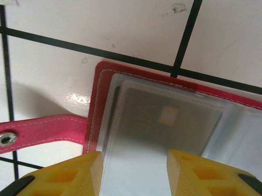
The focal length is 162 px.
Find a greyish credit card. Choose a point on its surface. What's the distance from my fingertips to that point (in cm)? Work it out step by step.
Where the fingertips would meet: pixel (134, 159), depth ≈ 9.3 cm
Greyish credit card: pixel (164, 123), depth ≈ 9.3 cm
Forward = object depth - fingertip depth = 9.3 - 9.3 = 0.0 cm
Right of the fingertips ≈ 1.7 cm
Down from the fingertips ≈ -2.1 cm
Total distance = √(forward² + right² + down²) = √(0.0² + 1.7² + (-2.1)²) = 2.7 cm
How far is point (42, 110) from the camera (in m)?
0.11
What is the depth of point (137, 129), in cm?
9.6
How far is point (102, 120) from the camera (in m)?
0.10
